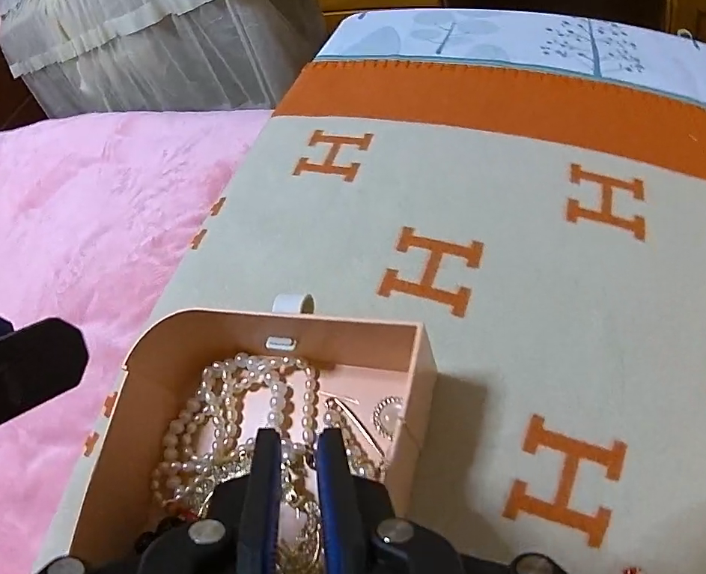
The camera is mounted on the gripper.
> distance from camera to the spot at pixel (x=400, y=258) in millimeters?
238 mm.
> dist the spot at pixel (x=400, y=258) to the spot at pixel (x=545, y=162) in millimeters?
107 mm.
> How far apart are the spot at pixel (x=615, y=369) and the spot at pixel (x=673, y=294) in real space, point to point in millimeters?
53 mm.
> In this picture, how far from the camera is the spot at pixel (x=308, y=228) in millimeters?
267 mm.
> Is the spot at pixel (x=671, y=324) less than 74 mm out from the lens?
No.
